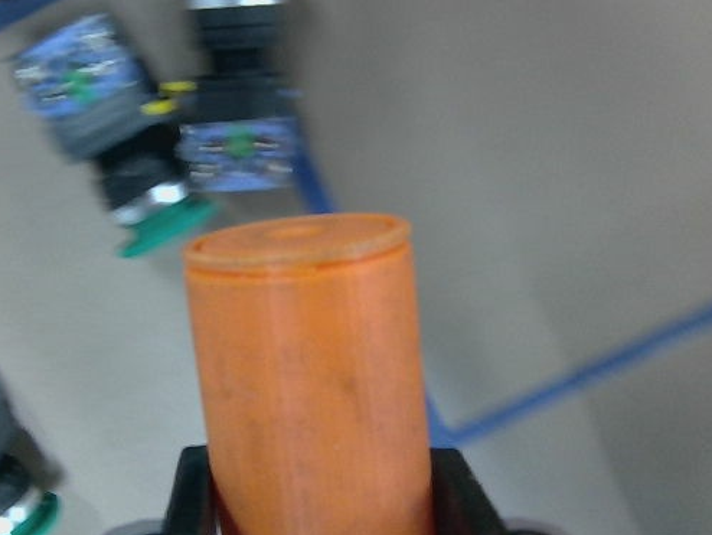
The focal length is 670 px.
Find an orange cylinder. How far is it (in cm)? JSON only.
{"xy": [303, 303], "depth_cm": 11.6}
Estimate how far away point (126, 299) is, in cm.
28.3
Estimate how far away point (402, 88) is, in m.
0.268
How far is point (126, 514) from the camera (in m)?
0.312
